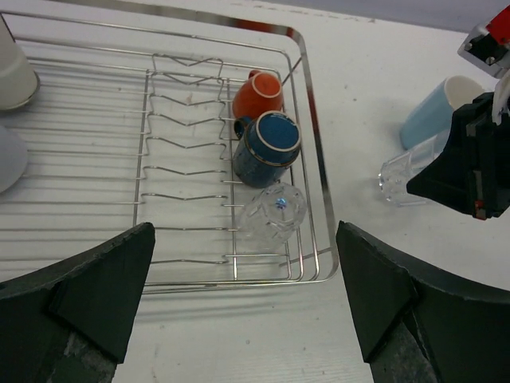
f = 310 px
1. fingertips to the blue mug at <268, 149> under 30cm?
yes
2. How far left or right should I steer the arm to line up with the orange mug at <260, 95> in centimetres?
right 1.1cm
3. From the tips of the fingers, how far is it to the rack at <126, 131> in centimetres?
31.5cm
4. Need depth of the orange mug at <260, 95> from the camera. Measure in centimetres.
36.6cm
